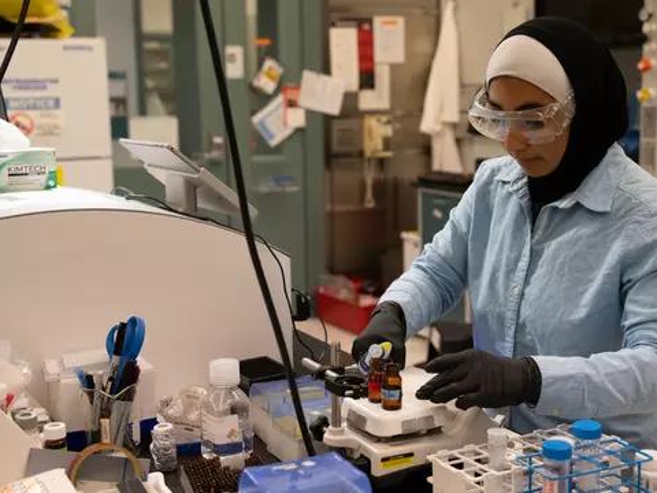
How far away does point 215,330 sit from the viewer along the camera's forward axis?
5.58 ft

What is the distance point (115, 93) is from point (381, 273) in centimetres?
198

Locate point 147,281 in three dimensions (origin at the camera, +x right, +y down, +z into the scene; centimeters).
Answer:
(-34, 7, 162)

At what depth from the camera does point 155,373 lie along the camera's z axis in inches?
62.0

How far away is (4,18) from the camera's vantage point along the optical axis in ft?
11.4

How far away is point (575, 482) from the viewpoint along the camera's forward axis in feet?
3.20

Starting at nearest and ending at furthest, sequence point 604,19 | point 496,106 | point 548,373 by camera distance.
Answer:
point 548,373
point 496,106
point 604,19

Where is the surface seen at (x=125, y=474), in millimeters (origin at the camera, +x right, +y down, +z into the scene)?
(-288, 323, 1220)

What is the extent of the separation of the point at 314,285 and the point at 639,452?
4.37 meters

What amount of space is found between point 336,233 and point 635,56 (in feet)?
7.71

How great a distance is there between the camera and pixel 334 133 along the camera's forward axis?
17.7 ft

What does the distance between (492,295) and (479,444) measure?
1.83 ft

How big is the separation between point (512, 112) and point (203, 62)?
3.56 metres

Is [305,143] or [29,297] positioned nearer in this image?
[29,297]

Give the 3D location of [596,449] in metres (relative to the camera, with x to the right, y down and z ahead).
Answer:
(0.32, 0.24, 1.02)

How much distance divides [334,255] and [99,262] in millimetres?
3961

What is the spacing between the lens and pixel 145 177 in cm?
475

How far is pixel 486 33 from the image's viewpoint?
470cm

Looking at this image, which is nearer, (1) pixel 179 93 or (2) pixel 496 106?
(2) pixel 496 106

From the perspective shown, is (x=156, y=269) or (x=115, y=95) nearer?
(x=156, y=269)

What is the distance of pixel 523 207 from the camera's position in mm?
1677

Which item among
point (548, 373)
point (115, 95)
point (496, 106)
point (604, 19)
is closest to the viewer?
point (548, 373)

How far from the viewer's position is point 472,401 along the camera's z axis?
1.24m
